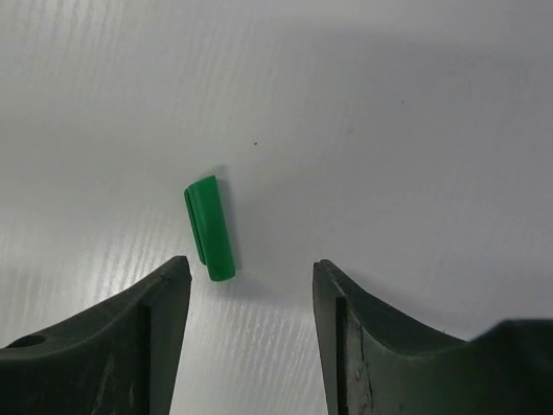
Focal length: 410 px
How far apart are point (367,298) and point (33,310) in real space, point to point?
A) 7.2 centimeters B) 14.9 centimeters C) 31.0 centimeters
B) 14.9 centimeters
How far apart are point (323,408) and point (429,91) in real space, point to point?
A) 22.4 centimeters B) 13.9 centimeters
B) 13.9 centimeters
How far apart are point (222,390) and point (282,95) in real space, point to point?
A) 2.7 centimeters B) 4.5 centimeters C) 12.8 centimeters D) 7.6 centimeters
C) 12.8 centimeters
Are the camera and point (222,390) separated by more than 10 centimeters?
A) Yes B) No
A) Yes
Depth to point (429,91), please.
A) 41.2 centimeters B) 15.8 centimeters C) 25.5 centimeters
B) 15.8 centimeters
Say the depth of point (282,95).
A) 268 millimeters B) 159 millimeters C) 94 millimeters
B) 159 millimeters
